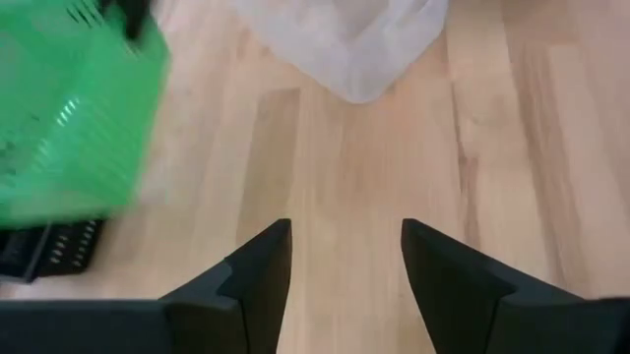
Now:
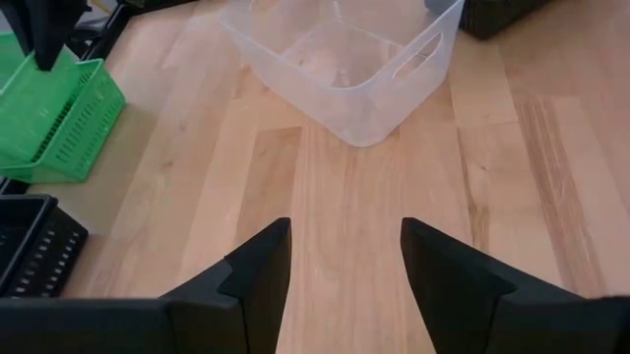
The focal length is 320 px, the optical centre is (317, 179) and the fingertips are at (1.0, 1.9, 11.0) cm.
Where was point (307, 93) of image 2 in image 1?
[304, 53]
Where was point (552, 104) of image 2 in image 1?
[547, 53]
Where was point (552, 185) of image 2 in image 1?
[540, 135]
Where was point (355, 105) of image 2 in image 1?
[352, 64]
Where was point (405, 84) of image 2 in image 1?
[402, 36]
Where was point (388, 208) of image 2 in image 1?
[384, 166]
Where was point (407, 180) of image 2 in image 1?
[401, 136]
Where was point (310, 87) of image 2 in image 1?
[308, 46]
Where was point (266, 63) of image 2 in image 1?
[265, 23]
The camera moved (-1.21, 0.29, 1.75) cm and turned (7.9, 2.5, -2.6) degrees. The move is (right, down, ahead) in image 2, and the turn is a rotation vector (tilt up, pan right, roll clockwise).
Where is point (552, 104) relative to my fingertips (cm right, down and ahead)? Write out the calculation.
Same point in image 1: (547, 53)
Lens distortion: small
Corrected for the turn = (547, 53) rotated by (-7.9, -2.5, 2.6) degrees = (522, 114)
Disparity in x = 522 − 552 = -30 px
Pixels from centre = 522 − 317 = 205 px
Depth = (focal length × move right − pixels from centre × move ahead) ÷ disparity = (320 × (-1.21) − 205 × 1.75) ÷ (-30) = (-387.2 − 358.75) ÷ (-30) = -745.95 ÷ (-30) = 24.9 cm
Right of the camera ≈ 18.5 cm
Down from the camera ≈ -5.9 cm
Offset = (right, down, depth) − fingertips = (18.5, -5.9, 24.9) − (1.0, 1.9, 11.0) = (17.5, -7.8, 13.9) cm
Is that point where the fingertips would close? no
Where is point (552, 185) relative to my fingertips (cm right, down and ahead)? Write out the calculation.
Same point in image 1: (540, 135)
Lens distortion: small
Corrected for the turn = (540, 135) rotated by (-7.9, -2.5, 2.6) degrees = (519, 189)
Disparity in x = 519 − 552 = -33 px
Pixels from centre = 519 − 317 = 202 px
Depth = (focal length × move right − pixels from centre × move ahead) ÷ disparity = (320 × (-1.21) − 202 × 1.75) ÷ (-33) = (-387.2 − 353.5) ÷ (-33) = -740.7 ÷ (-33) = 22.4 cm
Right of the camera ≈ 16.6 cm
Down from the camera ≈ 0.4 cm
Offset = (right, down, depth) − fingertips = (16.6, 0.4, 22.4) − (1.0, 1.9, 11.0) = (15.6, -1.5, 11.4) cm
Is that point where the fingertips would close? no
